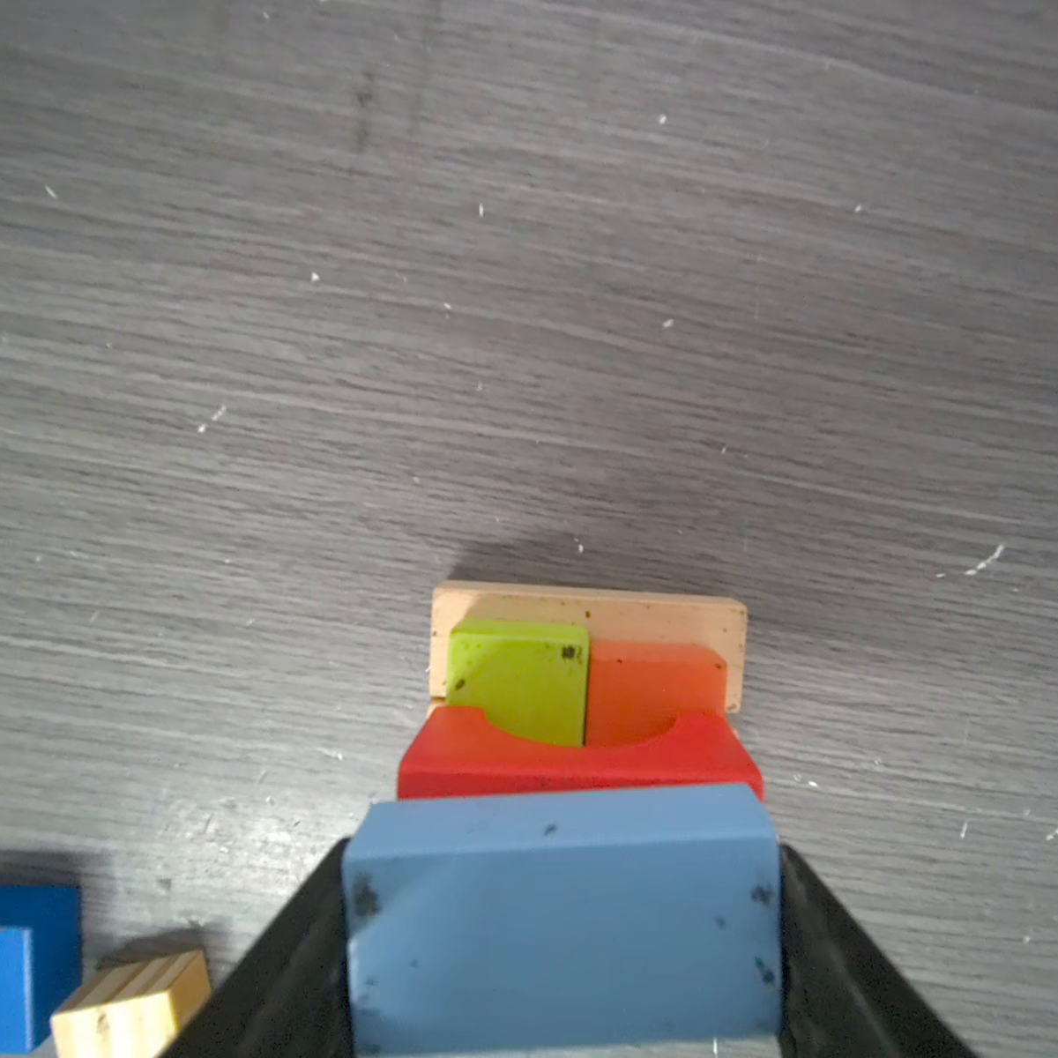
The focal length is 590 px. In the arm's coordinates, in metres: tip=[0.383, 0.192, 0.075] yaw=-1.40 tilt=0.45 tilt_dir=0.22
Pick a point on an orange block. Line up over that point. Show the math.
Orange block: at (653, 681)
Where the gripper would land: (589, 732)
Offset right in the image ≈ 0.015 m
Offset up in the image ≈ 0.020 m
Image right, in the arm's axes = (cos(yaw), sin(yaw)) = (cos(-1.40), sin(-1.40)) = (0.170, -0.985)
Image up, in the arm's axes = (-sin(yaw), cos(yaw)) = (0.985, 0.170)
Move = offset right · image right + offset up · image up = 0.015 · (0.170, -0.985) + 0.020 · (0.985, 0.170) = (0.022, -0.011) m
Goal = tip + move = (0.383, 0.192) + (0.022, -0.011) = (0.405, 0.181) m
Distance to move = √(0.022² + (-0.011)²) = 0.025 m
Lined up to begin with (within 0.02 m)? 0.025 ≥ 0.02, so no
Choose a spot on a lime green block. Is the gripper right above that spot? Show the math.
Lime green block: at (519, 677)
Where the gripper would land: (589, 732)
Offset right in the image ≈ -0.014 m
Offset up in the image ≈ 0.021 m
Image right, in the arm's axes = (cos(yaw), sin(yaw)) = (cos(-1.40), sin(-1.40)) = (0.170, -0.985)
Image up, in the arm's axes = (-sin(yaw), cos(yaw)) = (0.985, 0.170)
Move = offset right · image right + offset up · image up = -0.014 · (0.170, -0.985) + 0.021 · (0.985, 0.170) = (0.018, 0.017) m
Goal = tip + move = (0.383, 0.192) + (0.018, 0.017) = (0.401, 0.209) m
Distance to move = √(0.018² + 0.017²) = 0.025 m
Lined up (within 0.02 m)? 0.025 ≥ 0.02, so no
